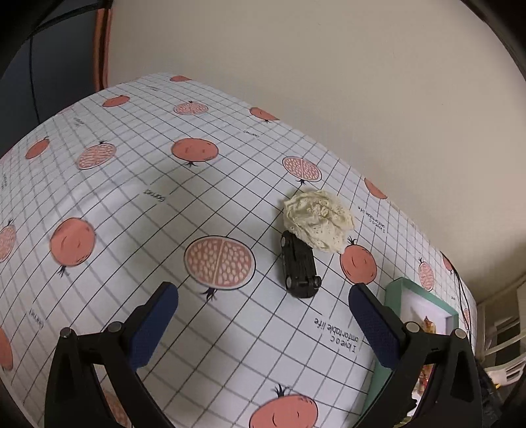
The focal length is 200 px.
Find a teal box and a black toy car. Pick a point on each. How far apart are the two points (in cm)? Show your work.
Teal box: pixel (394, 286), depth ≈ 22.4 cm
Black toy car: pixel (298, 267), depth ≈ 19.4 cm
Offset across the image ≈ 15.2 cm
Depth offset = 22.4 − 19.4 = 3.0 cm
Straight-line distance = √(offset across the image² + depth offset²) = √(15.2² + 3.0²) = 15.5 cm
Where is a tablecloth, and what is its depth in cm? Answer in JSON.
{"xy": [131, 204], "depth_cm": 19.9}
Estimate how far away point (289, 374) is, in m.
0.15
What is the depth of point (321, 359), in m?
0.17
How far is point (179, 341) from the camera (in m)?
0.14
